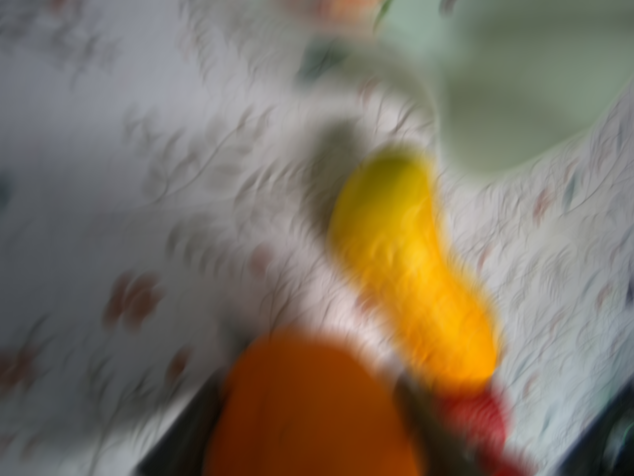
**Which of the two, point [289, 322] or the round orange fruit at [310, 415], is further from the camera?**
point [289, 322]

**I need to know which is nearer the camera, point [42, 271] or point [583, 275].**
point [42, 271]

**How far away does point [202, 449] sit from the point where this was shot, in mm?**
72 millimeters

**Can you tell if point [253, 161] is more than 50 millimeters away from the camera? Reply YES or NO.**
YES

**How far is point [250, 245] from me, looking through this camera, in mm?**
111 millimeters

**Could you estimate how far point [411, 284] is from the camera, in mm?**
101 millimeters

